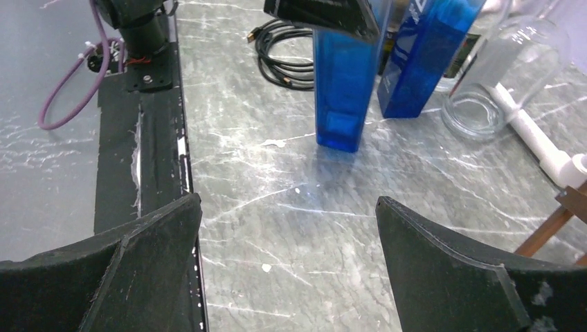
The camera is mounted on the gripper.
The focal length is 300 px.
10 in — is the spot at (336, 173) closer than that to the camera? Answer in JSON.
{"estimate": false}
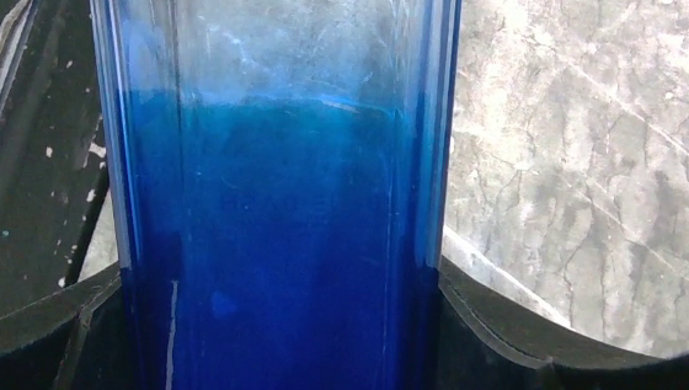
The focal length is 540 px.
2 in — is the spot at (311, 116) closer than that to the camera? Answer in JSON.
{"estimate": false}
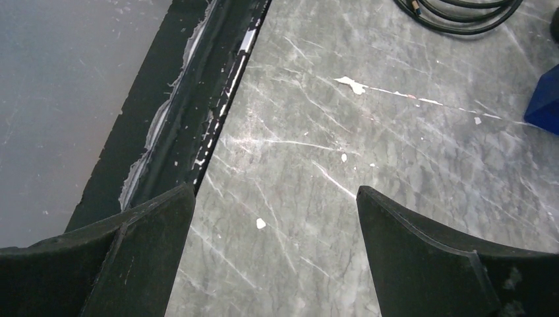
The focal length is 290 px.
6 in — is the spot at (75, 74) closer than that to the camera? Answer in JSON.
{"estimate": false}
